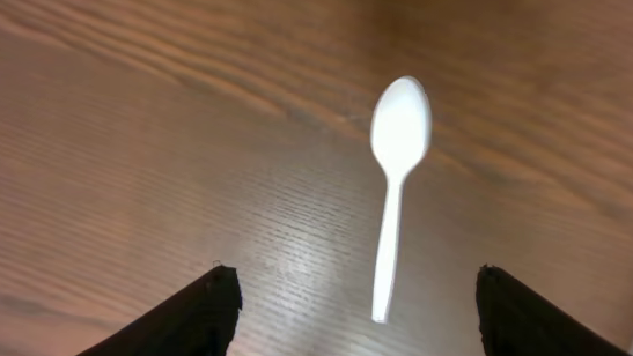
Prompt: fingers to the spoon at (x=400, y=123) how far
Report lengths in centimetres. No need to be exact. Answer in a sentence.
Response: The gap from the gripper tips to the spoon at (x=400, y=123) is around 17 centimetres.

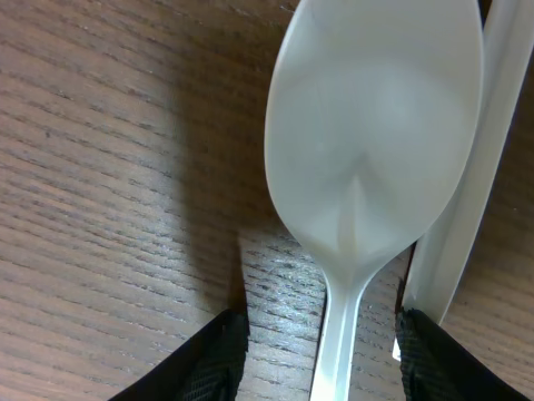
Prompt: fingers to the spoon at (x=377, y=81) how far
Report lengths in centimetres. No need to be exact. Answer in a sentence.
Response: The gap from the gripper tips to the spoon at (x=377, y=81) is around 6 centimetres.

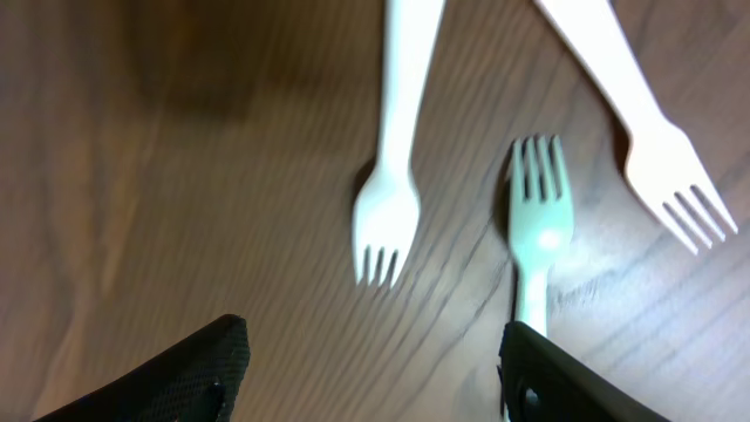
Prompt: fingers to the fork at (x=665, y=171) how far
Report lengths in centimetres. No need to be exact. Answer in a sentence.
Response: The gap from the gripper tips to the fork at (x=665, y=171) is around 14 centimetres.

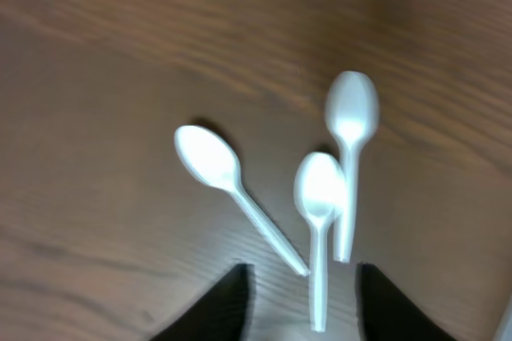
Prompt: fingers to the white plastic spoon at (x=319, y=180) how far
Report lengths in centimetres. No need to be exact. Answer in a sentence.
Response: The gap from the gripper tips to the white plastic spoon at (x=319, y=180) is around 18 centimetres.

